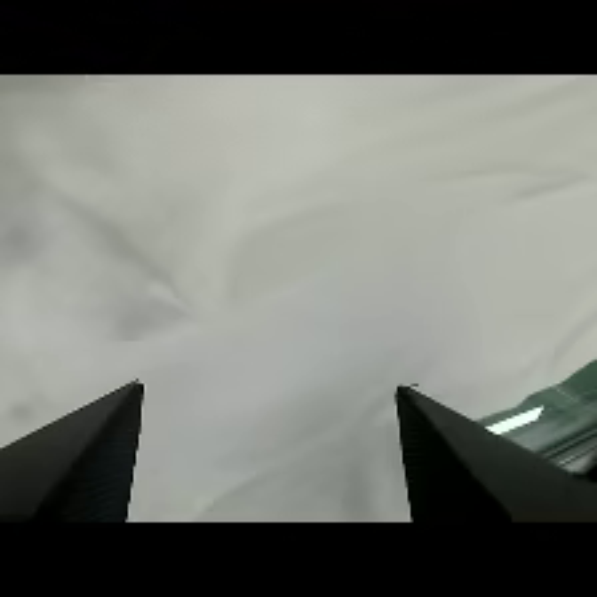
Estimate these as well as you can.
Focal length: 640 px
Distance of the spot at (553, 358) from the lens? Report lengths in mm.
I'd say 446 mm.
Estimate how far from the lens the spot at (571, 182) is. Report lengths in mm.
Maybe 312 mm.
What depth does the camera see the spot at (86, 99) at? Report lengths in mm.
166 mm, roughly.
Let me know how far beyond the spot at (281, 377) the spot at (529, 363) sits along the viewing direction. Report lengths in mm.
Roughly 140 mm farther from the camera.
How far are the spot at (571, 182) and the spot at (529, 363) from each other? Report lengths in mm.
I'd say 155 mm.
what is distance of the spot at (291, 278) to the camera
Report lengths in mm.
250 mm or so.
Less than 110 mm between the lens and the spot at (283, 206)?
No
